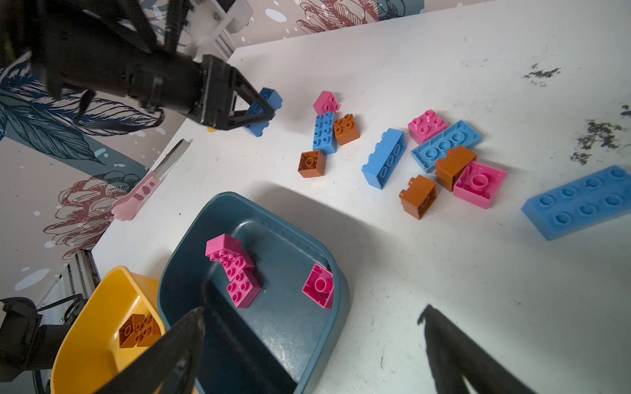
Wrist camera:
So how far away from us is the spot at pixel <126, 60> in this picture? Tell me briefly. The spot at pixel <126, 60> sits 19.5 centimeters from the camera.
What is the distance between the camera and the spot at pixel <550, 104>? Answer in a sentence. The spot at pixel <550, 104> appears at a camera distance of 23.2 centimeters.
Please give distance of the spot at pixel <550, 104> from the spot at pixel <126, 60>. Answer in a sentence. Measured point to point, the spot at pixel <550, 104> and the spot at pixel <126, 60> are 41.5 centimeters apart.
Compared with the spot at pixel <395, 37>, is the spot at pixel <409, 217> farther from the camera? no
depth of the spot at pixel <528, 64>
Answer in a sentence. Relative to the camera, the spot at pixel <528, 64> sits at a depth of 26.1 centimeters.
How far away from the viewer does the spot at pixel <429, 325> sit? Tell me briefly. The spot at pixel <429, 325> sits 8.9 centimeters from the camera.
I want to know how far the spot at pixel <187, 238> is from the camera. Answer in a sentence. From the lens, the spot at pixel <187, 238> is about 31.5 centimeters away.
Distance from the spot at pixel <528, 64> to the spot at pixel <395, 37>? Answer in a sentence. The spot at pixel <395, 37> and the spot at pixel <528, 64> are 20.6 centimeters apart.
